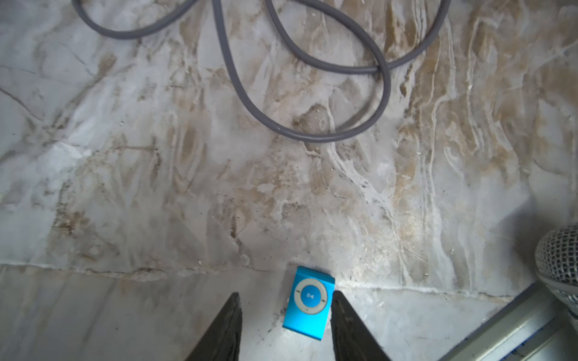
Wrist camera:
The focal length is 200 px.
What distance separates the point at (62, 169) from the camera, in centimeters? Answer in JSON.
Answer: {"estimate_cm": 16.7}
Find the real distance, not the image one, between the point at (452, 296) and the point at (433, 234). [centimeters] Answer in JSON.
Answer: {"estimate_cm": 4.2}
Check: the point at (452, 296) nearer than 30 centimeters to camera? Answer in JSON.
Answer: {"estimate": true}
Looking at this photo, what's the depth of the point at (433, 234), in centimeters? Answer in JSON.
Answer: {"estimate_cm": 14.8}
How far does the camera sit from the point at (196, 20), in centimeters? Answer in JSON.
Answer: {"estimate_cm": 17.0}
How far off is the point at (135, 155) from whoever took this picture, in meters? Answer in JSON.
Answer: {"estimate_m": 0.164}
